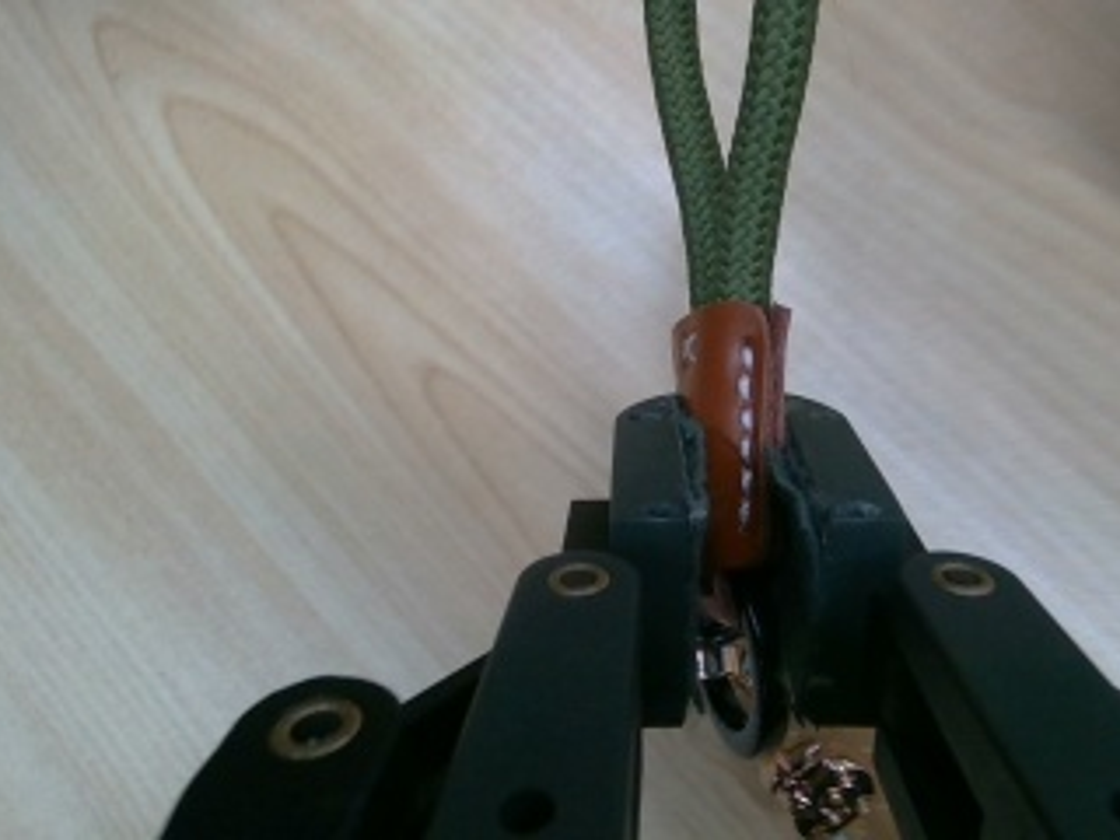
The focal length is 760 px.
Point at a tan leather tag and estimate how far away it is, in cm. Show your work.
Location: (729, 337)
Endpoints: (717, 572), (732, 303)
Size in pixels = √((732 − 717)² + (572 − 303)²) = 269 px
Actual size ≈ 3.2 cm
Depth = focal length × actual size / size in pixels = 760 × 3.2 / 269 = 9.0 cm
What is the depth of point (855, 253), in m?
0.154
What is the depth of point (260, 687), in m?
0.141
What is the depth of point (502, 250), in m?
0.157
